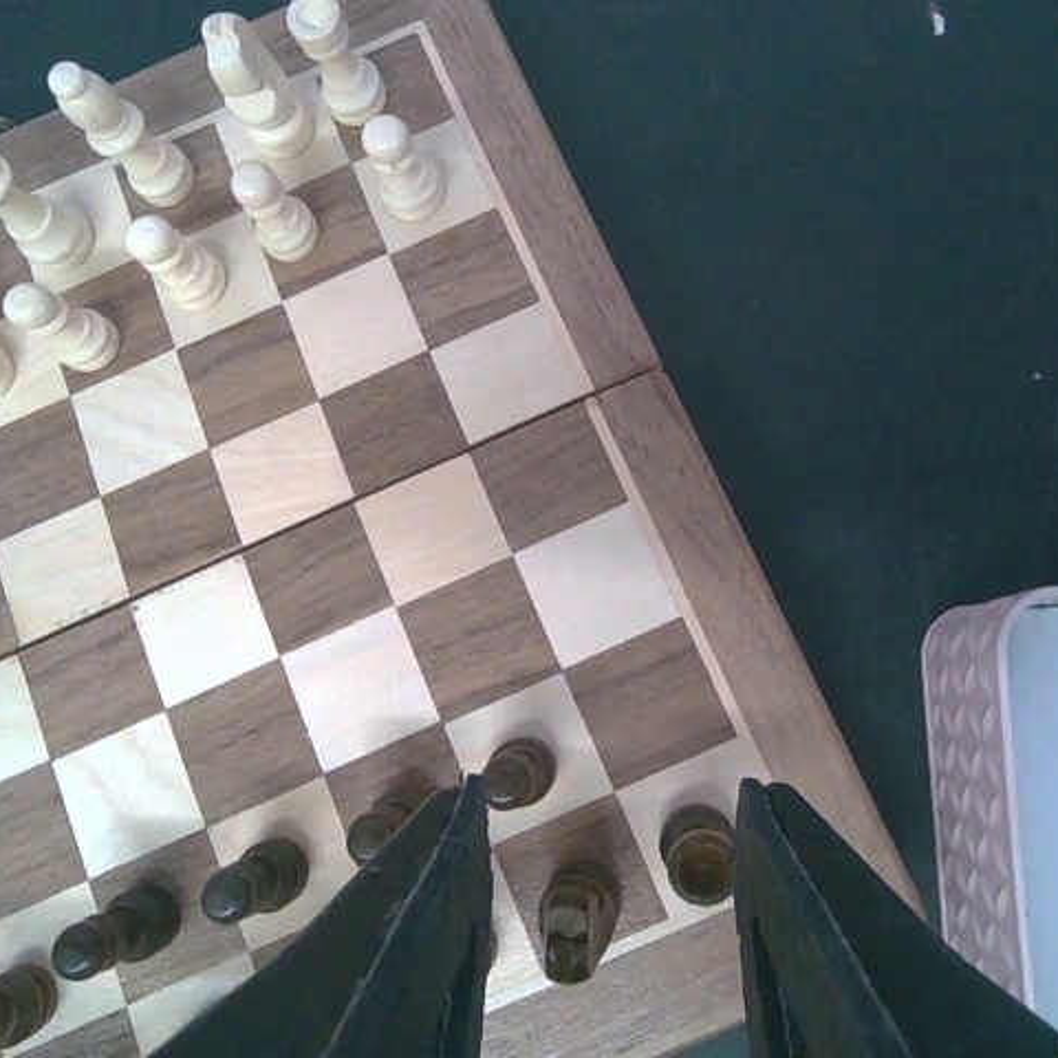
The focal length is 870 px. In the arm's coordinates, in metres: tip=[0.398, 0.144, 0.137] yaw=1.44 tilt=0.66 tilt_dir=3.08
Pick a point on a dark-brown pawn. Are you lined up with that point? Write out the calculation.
Dark-brown pawn: at (270, 876)
Where the gripper would land if lowered straight down: (630, 771)
Offset right in the image ≈ -0.078 m
Offset up in the image ≈ -0.022 m
Image right, in the arm's axes = (cos(yaw), sin(yaw)) = (cos(1.44), sin(1.44)) = (0.130, 0.991)
Image up, in the arm's axes = (-sin(yaw), cos(yaw)) = (-0.991, 0.130)
Move = offset right * image right + offset up * image up = -0.078 * (0.130, 0.991) + (-0.022) * (-0.991, 0.130) = (0.012, -0.080) m
Goal = tip + move = (0.398, 0.144) + (0.012, -0.080) = (0.410, 0.064) m
Distance to move = sqrt(0.012^2 + (-0.080)^2) = 0.081 m
Lined up (within 0.02 m)? 0.081 >= 0.02, so no
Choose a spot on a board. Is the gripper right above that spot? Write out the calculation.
Board: at (386, 516)
Where the gripper would land if lowered straight down: (630, 771)
Offset right in the image ≈ -0.058 m
Offset up in the image ≈ 0.060 m
Image right, in the arm's axes = (cos(yaw), sin(yaw)) = (cos(1.44), sin(1.44)) = (0.130, 0.991)
Image up, in the arm's axes = (-sin(yaw), cos(yaw)) = (-0.991, 0.130)
Move = offset right * image right + offset up * image up = -0.058 * (0.130, 0.991) + 0.060 * (-0.991, 0.130) = (-0.067, -0.050) m
Goal = tip + move = (0.398, 0.144) + (-0.067, -0.050) = (0.331, 0.094) m
Distance to move = sqrt((-0.067)^2 + (-0.050)^2) = 0.084 m
Lined up (within 0.02 m)? 0.084 >= 0.02, so no
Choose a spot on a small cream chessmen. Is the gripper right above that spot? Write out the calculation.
Small cream chessmen: at (162, 175)
Where the gripper would land if lowered straight down: (630, 771)
Offset right in the image ≈ -0.122 m
Offset up in the image ≈ 0.150 m
Image right, in the arm's axes = (cos(yaw), sin(yaw)) = (cos(1.44), sin(1.44)) = (0.130, 0.991)
Image up, in the arm's axes = (-sin(yaw), cos(yaw)) = (-0.991, 0.130)
Move = offset right * image right + offset up * image up = -0.122 * (0.130, 0.991) + 0.150 * (-0.991, 0.130) = (-0.165, -0.101) m
Goal = tip + move = (0.398, 0.144) + (-0.165, -0.101) = (0.233, 0.043) m
Distance to move = sqrt((-0.165)^2 + (-0.101)^2) = 0.193 m
Lined up (within 0.02 m)? 0.193 >= 0.02, so no
